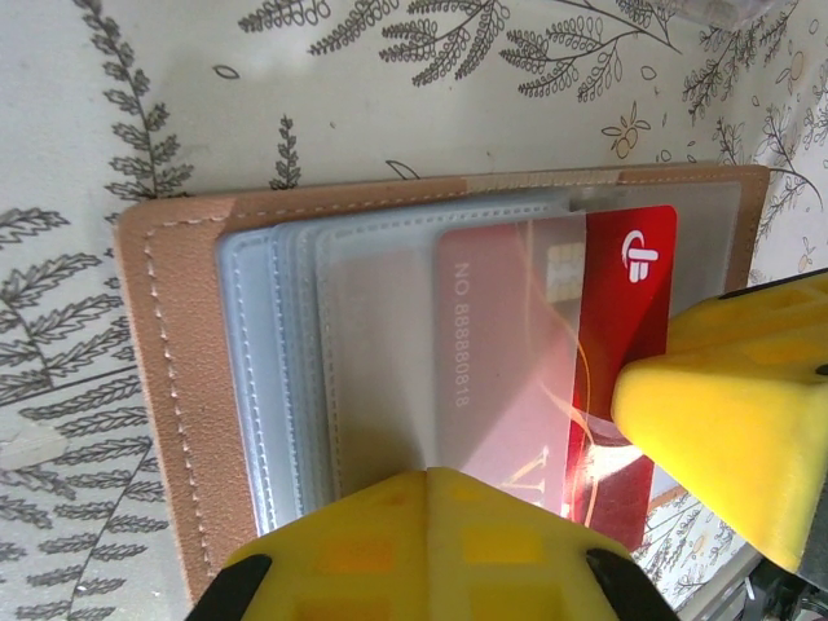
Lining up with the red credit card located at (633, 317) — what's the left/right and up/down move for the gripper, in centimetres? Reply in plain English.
In its own frame, the gripper should go toward the red credit card located at (633, 317) by 4.3 cm right and 2.4 cm up.
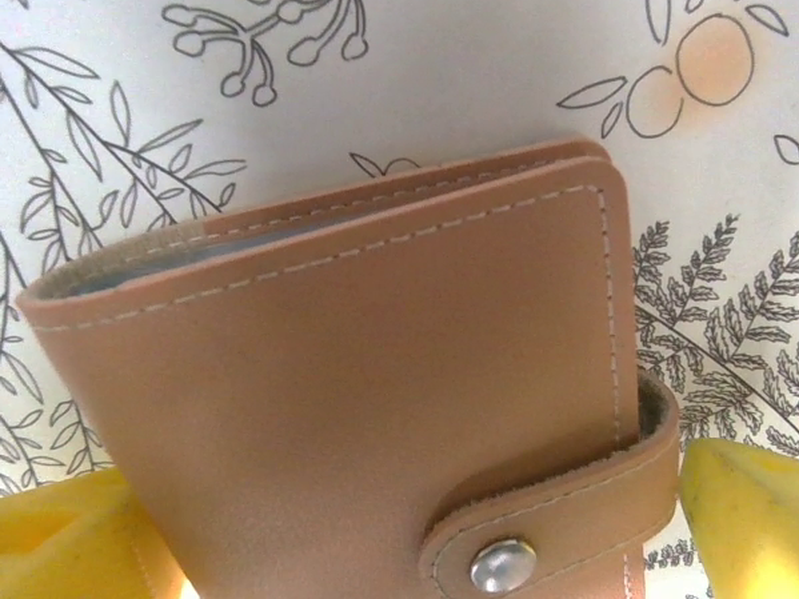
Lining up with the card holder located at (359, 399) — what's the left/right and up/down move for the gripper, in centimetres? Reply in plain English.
In its own frame, the gripper should go toward the card holder by 1.1 cm left and 3.1 cm up.
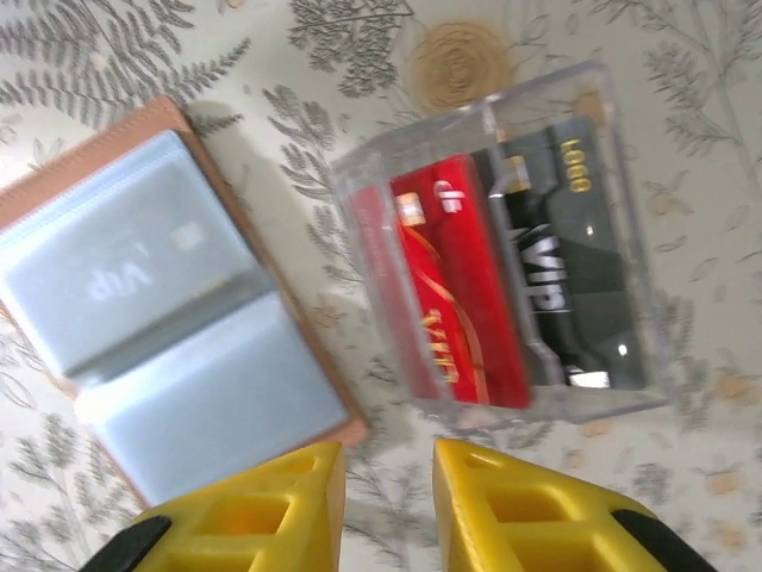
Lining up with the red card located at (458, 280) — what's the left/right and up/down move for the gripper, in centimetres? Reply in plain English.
In its own frame, the gripper should go toward the red card located at (458, 280) by 2.4 cm right and 0.7 cm up.
